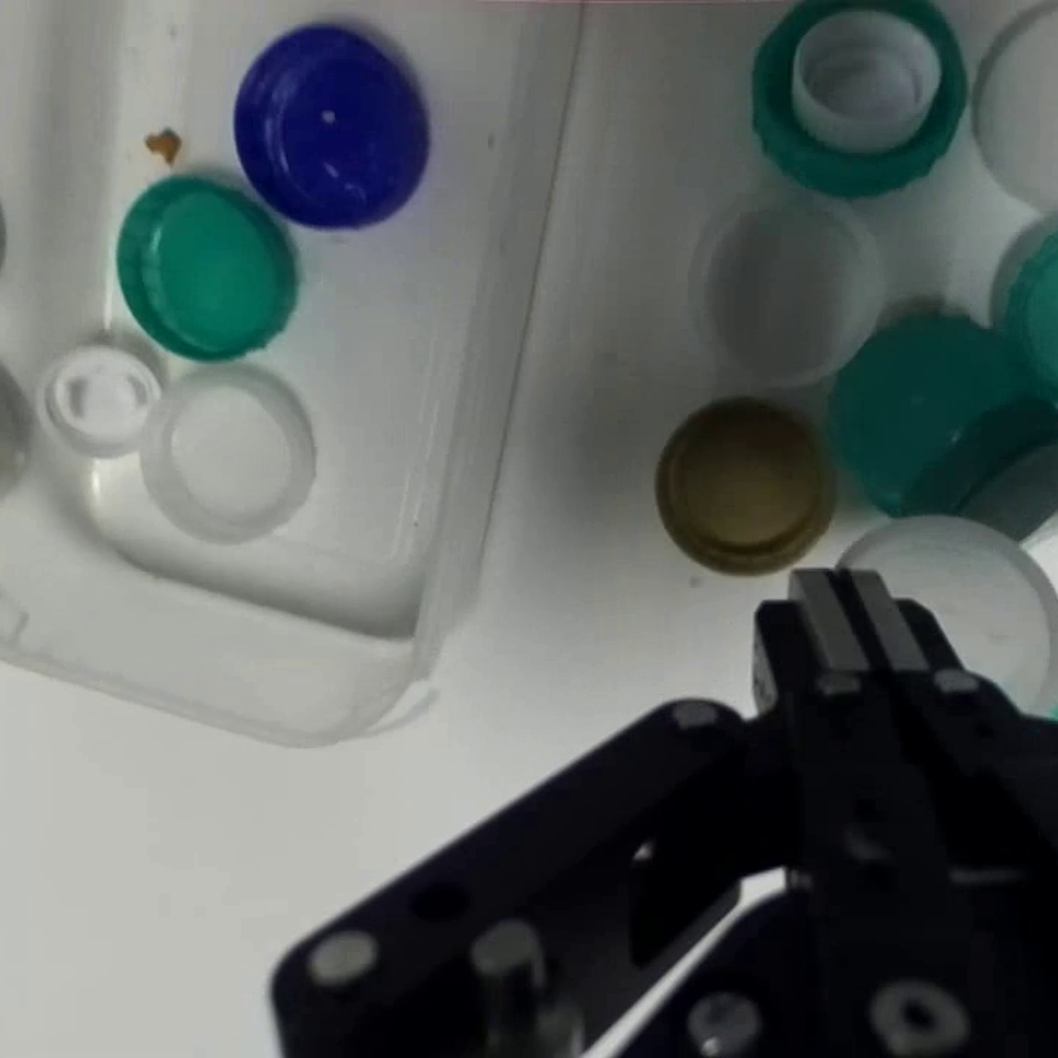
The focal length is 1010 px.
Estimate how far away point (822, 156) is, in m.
0.192
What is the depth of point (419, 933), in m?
0.086
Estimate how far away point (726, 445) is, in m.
0.225
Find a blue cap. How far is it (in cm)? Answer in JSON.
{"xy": [329, 127], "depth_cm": 21.9}
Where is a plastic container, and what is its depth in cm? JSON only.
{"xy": [378, 384], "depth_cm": 23.9}
